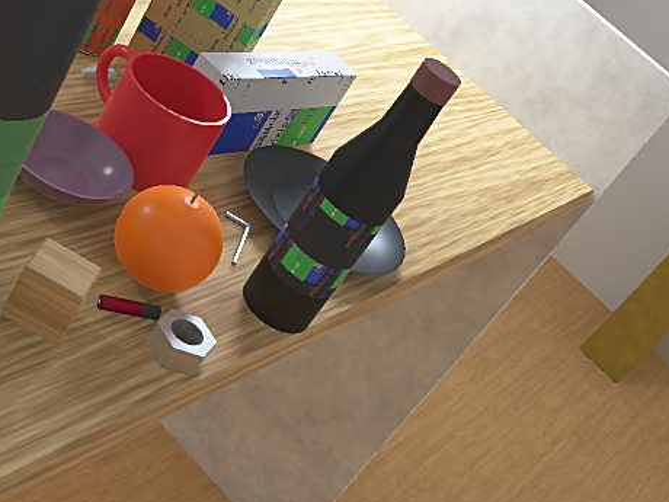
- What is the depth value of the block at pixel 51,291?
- About 0.658m.
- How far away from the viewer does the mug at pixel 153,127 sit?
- Roughly 0.825m.
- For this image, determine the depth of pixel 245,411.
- Depth: 1.828m.
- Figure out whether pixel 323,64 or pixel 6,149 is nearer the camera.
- Pretty sure it's pixel 6,149.
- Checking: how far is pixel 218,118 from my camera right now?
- Roughly 0.884m.
